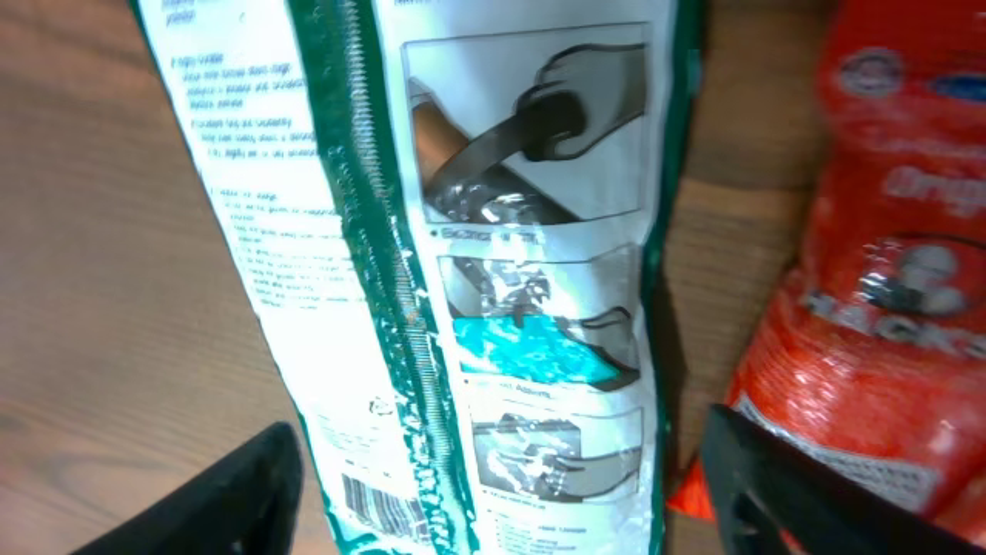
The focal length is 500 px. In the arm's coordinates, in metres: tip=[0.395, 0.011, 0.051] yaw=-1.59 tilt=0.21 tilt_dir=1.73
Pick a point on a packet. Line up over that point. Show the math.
Packet: pixel (860, 380)
Going straight down, the gripper lands at: (532, 302)
Error right in the picture ≈ 0.073 m
Error up in the picture ≈ 0.008 m (measured in the arm's xy plane; from this camera angle, the point appears below the landing spot)
Picture right, in the arm's axes = (cos(yaw), sin(yaw)) = (cos(-1.59), sin(-1.59)) = (-0.019, -1.000)
Picture up, in the arm's axes = (-sin(yaw), cos(yaw)) = (1.000, -0.019)
Move = error right × picture right + error up × picture up = 0.073 × (-0.019, -1.000) + 0.008 × (1.000, -0.019) = (0.007, -0.073) m
Goal = tip + move = (0.395, 0.011) + (0.007, -0.073) = (0.402, -0.062) m
Length of the move = √(0.007² + (-0.073)²) = 0.073 m
Lined up before the move (within 0.02 m)? 0.073 ≥ 0.02, so no
